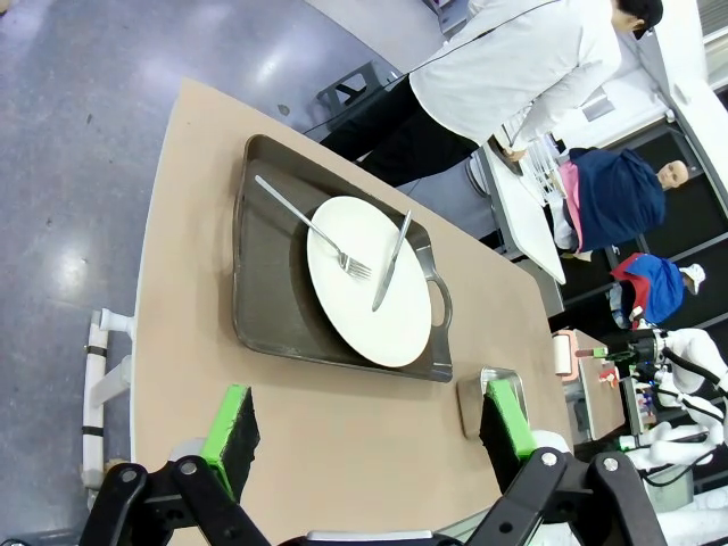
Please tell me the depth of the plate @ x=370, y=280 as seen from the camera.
586 mm
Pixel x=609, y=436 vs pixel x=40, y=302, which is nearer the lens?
pixel x=40, y=302
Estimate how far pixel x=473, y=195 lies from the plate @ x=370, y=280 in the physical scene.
3489 mm
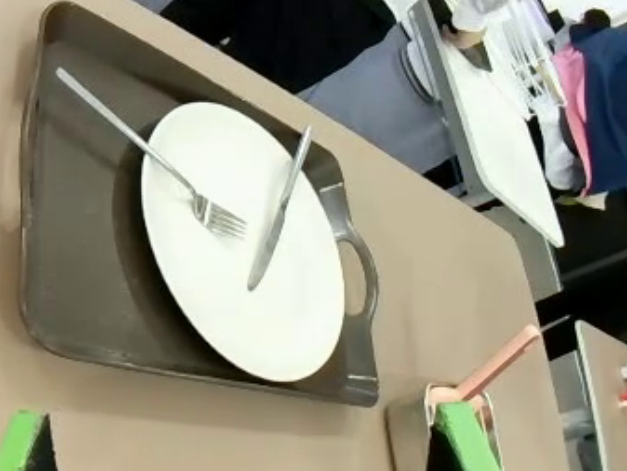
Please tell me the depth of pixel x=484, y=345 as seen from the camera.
992 mm
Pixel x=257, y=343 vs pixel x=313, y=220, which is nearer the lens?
pixel x=257, y=343
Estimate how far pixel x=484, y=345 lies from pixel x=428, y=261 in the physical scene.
177 mm
